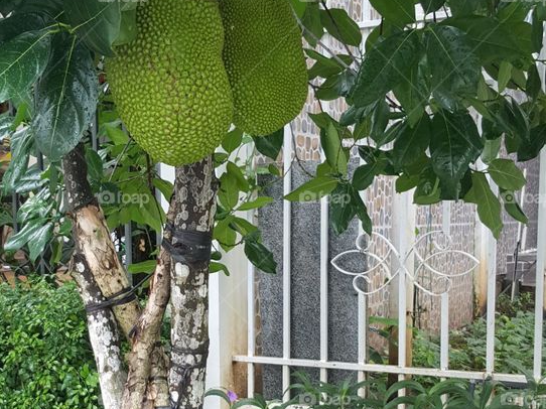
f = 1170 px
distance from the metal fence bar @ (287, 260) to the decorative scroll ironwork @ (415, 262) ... 0.3 m
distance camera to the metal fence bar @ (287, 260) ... 2.9 m
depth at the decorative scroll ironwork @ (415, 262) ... 3.0 m
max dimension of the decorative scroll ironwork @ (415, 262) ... 0.4 m
